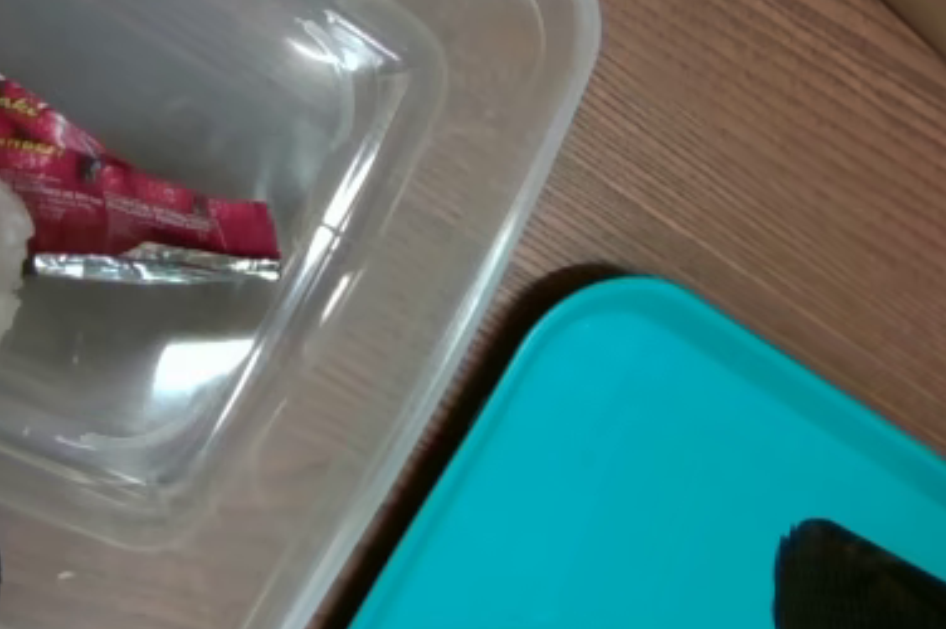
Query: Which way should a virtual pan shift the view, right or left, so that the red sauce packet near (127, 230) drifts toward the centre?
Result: left
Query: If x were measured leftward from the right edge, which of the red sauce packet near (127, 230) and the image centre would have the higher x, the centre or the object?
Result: the object
